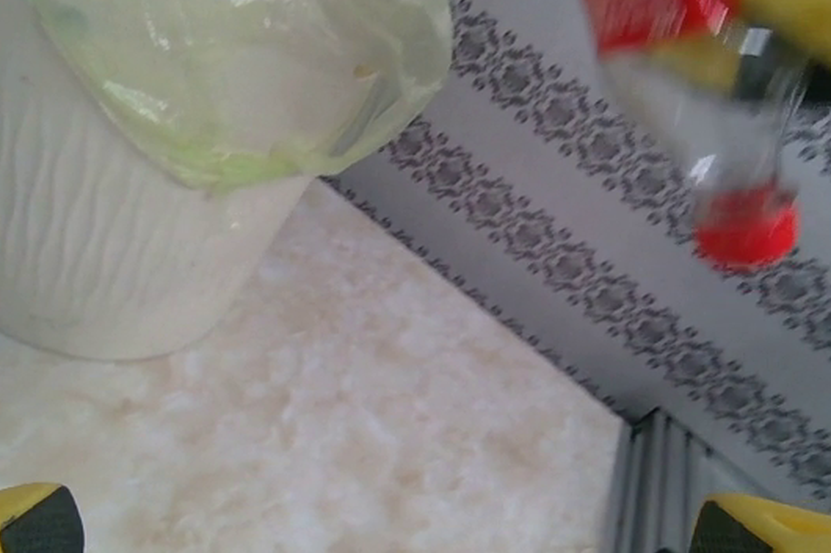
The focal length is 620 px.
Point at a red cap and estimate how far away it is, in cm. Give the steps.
Location: (747, 227)
Edges: (741, 191), (753, 268)
Size in the image = √((753 - 741)² + (268 - 191)²) = 78 px
Real size ≈ 2.6 cm
Distance = focal length × real size / size in the image = 620 × 2.6 / 78 = 20.7 cm
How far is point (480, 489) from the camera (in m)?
0.509
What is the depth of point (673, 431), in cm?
72.3
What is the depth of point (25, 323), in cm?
38.4
